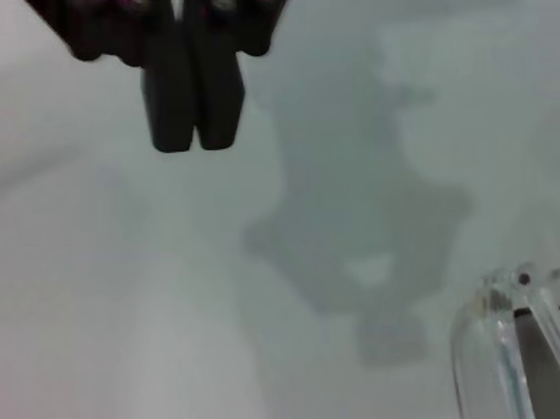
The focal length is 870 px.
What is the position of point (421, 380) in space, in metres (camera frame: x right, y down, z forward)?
(0.052, 0.063, 0.318)

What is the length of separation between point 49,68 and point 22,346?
145 mm

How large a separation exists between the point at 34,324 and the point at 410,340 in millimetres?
139

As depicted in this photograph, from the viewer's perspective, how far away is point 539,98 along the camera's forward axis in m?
0.40

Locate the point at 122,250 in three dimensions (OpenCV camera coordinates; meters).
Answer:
(-0.062, 0.016, 0.353)

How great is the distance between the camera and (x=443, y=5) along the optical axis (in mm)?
445

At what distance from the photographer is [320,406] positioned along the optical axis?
1.023 feet

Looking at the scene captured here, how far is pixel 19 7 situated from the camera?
1.460 ft

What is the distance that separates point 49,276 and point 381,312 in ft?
0.42

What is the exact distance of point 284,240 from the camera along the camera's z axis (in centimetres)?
35.6

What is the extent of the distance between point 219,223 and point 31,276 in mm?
74

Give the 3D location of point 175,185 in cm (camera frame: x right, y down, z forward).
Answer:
(-4.3, -1.0, 37.3)

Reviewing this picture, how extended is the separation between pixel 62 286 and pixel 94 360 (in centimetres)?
3.5

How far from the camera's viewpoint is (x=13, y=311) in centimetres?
33.7

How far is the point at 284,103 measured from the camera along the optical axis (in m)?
0.40

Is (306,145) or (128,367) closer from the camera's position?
(128,367)

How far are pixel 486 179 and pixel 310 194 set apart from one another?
7.8 cm

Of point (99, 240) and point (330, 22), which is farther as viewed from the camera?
point (330, 22)

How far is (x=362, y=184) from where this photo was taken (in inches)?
14.73

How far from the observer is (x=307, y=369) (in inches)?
12.64
